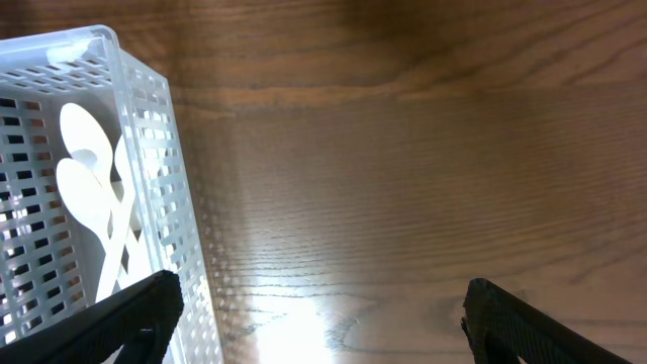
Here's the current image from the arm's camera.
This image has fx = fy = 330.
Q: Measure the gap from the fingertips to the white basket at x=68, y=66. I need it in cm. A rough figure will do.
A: 24 centimeters.
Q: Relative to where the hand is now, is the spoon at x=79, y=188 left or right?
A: Left.
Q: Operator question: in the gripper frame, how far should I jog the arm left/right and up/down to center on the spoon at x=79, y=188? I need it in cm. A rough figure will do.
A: Left 20 centimeters and down 5 centimeters.
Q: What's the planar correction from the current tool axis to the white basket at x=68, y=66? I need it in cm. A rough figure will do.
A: Left 17 centimeters and up 5 centimeters.
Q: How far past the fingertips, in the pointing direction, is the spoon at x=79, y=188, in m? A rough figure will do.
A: 0.17 meters.
